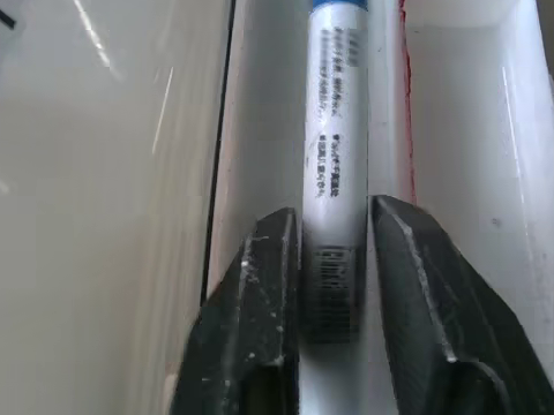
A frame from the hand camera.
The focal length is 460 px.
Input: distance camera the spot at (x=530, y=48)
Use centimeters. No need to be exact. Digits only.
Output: 13
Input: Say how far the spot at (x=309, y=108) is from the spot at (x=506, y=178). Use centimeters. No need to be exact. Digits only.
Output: 6
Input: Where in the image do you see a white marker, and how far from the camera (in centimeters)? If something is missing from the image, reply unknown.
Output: (x=335, y=220), 9 cm
